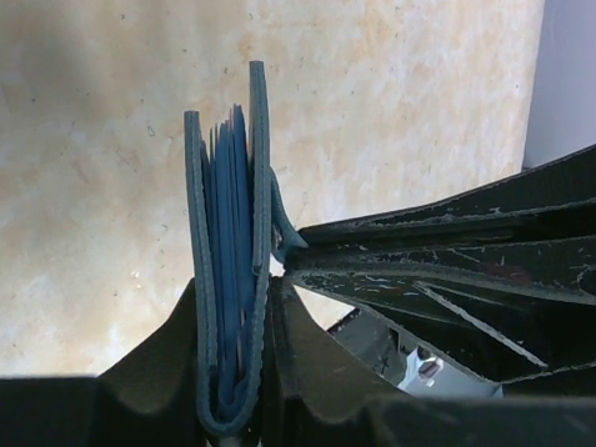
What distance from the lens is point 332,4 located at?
0.325 meters

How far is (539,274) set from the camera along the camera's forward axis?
13.5 cm

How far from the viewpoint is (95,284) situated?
230 mm

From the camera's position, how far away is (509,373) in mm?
175

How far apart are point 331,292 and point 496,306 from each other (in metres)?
0.047

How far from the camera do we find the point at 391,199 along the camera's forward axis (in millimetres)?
448

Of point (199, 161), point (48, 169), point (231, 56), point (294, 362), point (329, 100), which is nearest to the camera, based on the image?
point (294, 362)

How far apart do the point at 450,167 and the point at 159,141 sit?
35.7 centimetres

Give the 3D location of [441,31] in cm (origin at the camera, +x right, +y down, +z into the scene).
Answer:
(11.6, -15.7, 45.2)

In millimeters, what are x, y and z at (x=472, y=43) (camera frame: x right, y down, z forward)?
(158, -165, 509)

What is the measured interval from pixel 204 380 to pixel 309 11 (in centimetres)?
26.5

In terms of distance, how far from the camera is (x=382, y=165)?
0.421 metres

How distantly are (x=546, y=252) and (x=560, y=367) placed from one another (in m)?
0.043

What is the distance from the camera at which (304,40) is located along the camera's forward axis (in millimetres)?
311

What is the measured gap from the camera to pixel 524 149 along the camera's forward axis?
2.561 ft

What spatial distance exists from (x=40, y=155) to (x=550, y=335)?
184 mm

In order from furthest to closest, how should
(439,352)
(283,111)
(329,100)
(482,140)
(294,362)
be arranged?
1. (482,140)
2. (329,100)
3. (283,111)
4. (439,352)
5. (294,362)

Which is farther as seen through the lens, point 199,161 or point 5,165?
point 5,165

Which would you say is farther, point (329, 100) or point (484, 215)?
point (329, 100)

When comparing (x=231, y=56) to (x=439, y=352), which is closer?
(x=439, y=352)

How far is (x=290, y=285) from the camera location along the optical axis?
14.0 centimetres

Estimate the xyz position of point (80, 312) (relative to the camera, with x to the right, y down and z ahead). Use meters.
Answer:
(-0.095, 0.039, 0.227)

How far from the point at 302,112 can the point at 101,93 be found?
0.459 feet
